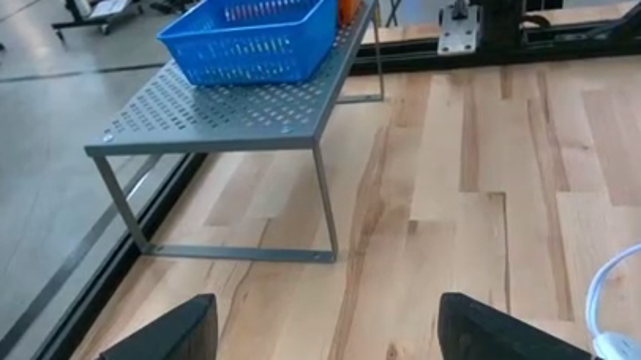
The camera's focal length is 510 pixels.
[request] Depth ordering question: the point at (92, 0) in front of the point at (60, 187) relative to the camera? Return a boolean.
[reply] False
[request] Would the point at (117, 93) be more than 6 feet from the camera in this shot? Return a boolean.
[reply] True
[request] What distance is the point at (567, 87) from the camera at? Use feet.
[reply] ~2.1 feet.
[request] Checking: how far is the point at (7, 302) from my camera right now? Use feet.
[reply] ~5.9 feet.
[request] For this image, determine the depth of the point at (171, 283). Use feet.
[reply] ~1.6 feet.
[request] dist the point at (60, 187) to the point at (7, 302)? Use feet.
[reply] ~2.4 feet.
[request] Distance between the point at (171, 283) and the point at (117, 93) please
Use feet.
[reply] ~9.8 feet.
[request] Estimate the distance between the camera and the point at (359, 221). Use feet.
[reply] ~1.7 feet.
